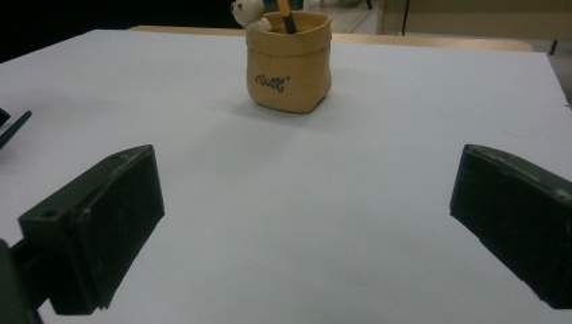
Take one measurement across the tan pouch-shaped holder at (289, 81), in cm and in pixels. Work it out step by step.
Real size ~ 7.6 cm
Opposite edges: (247, 62), (328, 62)
Apparent size = 328 - 247 = 81 px
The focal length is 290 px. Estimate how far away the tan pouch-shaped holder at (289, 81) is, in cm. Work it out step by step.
Depth = focal length * real size / apparent size = 290 * 7.6 / 81 = 27.2 cm
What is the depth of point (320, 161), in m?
0.228
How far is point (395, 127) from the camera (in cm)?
25.1
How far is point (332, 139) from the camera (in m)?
0.248
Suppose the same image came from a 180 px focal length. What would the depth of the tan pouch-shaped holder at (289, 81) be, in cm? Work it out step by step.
Depth = focal length * real size / apparent size = 180 * 7.6 / 81 = 16.9 cm
